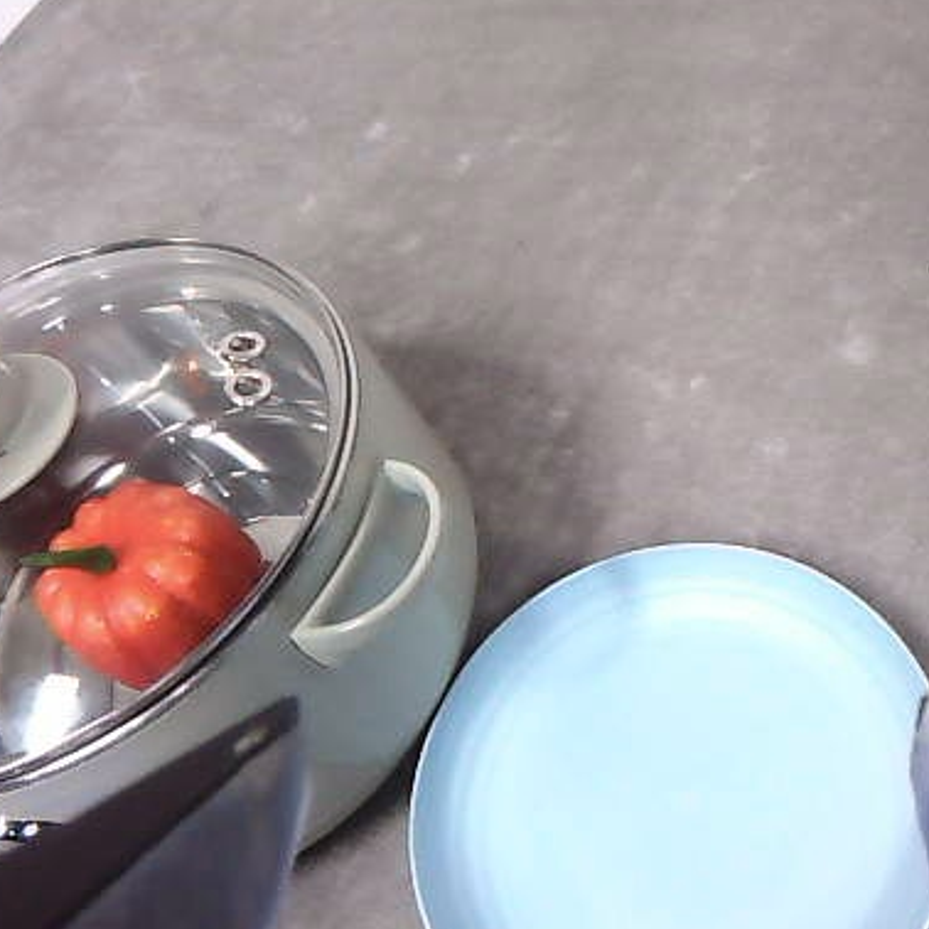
the plate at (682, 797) L/R of the gripper:
Right.
the pumpkin left/right of gripper:
Left.
the plate forward separation from the jaw tips along the tool axis:
23 cm.
fingers to the pumpkin forward along the approach axis:
26 cm.
